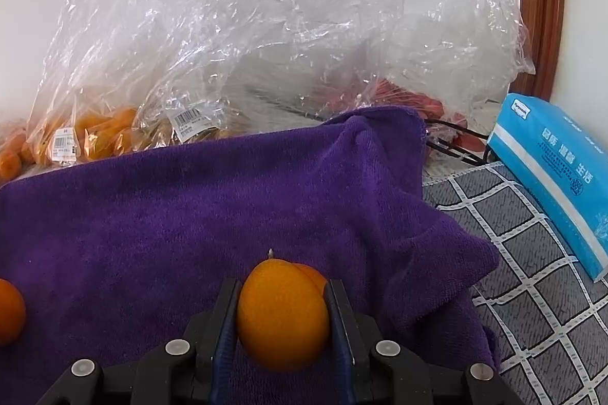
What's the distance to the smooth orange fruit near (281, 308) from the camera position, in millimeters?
About 99 millimeters

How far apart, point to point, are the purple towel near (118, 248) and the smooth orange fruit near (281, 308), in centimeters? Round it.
About 15 centimeters

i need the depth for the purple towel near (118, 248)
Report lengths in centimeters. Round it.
About 19 centimeters

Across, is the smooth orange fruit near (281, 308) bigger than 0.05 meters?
No

